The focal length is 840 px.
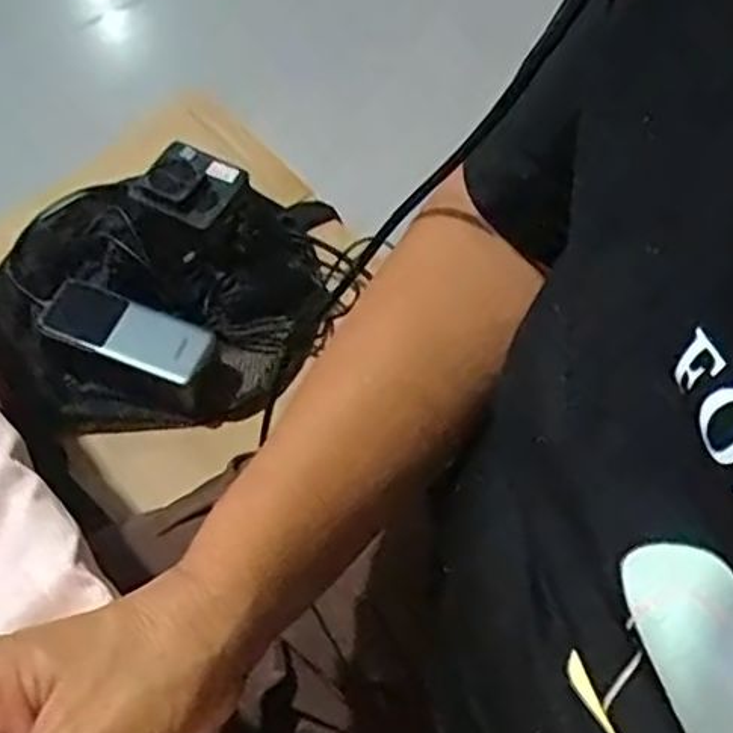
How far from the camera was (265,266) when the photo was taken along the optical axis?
692mm

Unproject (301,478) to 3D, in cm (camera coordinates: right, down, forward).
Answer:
(-2.5, 4.2, 31.5)

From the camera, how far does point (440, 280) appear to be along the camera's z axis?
37.1cm

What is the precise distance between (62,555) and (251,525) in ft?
0.304

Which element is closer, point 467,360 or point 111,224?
point 467,360

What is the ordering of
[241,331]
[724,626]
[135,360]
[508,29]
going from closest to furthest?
1. [724,626]
2. [135,360]
3. [241,331]
4. [508,29]

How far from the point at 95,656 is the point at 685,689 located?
0.177 m

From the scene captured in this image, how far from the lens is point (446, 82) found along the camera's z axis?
6.284 feet

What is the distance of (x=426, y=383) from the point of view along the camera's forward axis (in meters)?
0.350

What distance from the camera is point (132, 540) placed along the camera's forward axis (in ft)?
1.617

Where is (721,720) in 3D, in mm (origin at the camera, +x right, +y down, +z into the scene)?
(94, 94, 224)

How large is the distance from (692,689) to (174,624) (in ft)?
0.525

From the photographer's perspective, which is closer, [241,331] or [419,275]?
[419,275]

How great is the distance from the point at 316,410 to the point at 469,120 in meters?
1.831

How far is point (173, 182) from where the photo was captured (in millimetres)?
674

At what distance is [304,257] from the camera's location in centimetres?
70.0

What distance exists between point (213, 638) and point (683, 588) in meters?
0.149

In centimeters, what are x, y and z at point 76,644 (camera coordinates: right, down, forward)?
(-9.4, 9.0, 26.7)

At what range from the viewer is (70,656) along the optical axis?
263mm

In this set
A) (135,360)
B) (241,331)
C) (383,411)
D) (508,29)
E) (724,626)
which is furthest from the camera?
(508,29)

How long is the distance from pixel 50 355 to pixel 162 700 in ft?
1.392

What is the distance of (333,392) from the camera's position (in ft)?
1.134
